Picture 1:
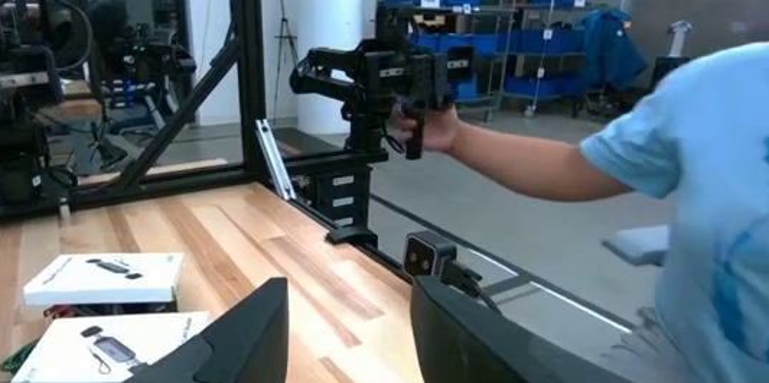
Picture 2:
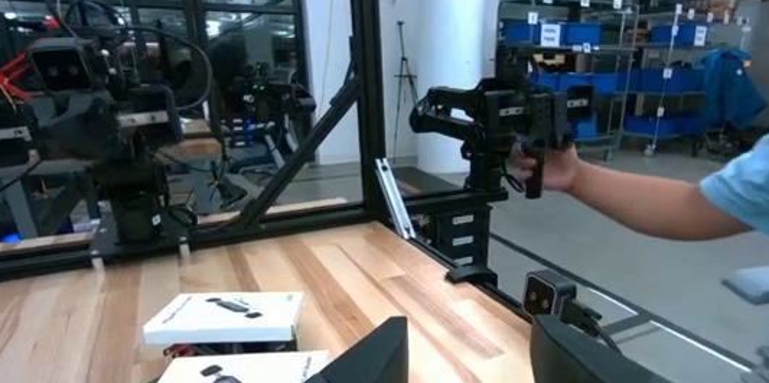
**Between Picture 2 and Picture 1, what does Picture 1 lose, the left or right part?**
left

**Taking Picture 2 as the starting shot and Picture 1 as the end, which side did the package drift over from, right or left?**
right

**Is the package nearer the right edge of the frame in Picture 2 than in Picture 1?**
yes

